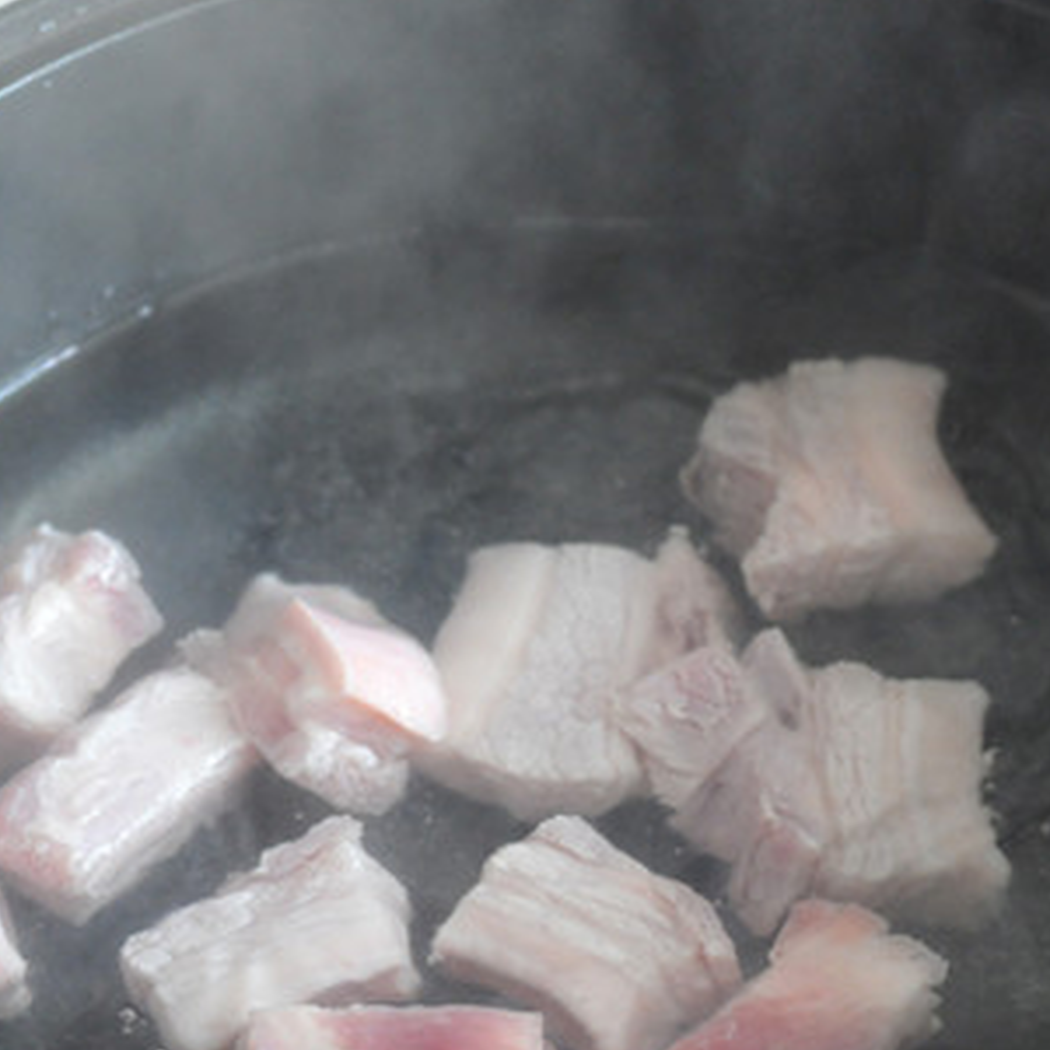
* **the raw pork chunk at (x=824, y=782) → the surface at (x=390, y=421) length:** 0.10 m
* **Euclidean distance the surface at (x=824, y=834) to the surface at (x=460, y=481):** 0.09 m
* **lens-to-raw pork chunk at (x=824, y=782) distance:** 0.49 m
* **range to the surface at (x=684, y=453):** 0.55 m
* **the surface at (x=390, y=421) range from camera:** 0.55 m
